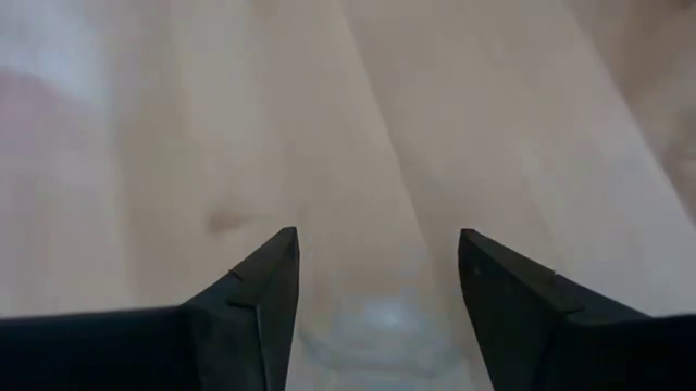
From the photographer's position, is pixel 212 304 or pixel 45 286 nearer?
pixel 212 304

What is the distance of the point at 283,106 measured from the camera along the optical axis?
0.591 ft

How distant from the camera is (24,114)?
220mm

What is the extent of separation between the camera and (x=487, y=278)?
0.287 feet

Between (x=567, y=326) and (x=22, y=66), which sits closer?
(x=567, y=326)

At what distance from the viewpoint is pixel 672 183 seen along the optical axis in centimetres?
13.4

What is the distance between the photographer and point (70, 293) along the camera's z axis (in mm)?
185

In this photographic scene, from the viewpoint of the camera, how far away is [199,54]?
0.199m

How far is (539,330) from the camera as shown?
7.0 centimetres

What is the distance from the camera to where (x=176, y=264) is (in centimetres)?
17.5

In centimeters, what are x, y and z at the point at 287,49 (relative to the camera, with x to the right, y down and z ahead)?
(-3.1, -7.6, 18.7)

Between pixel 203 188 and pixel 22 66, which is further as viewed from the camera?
pixel 22 66

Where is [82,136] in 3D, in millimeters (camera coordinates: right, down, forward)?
(-156, -34, 206)

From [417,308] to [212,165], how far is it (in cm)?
12.2

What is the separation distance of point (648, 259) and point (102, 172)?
26.2 centimetres

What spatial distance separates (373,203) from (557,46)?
10.7 cm

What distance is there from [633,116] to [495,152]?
0.181ft

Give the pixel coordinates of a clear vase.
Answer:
(374, 325)
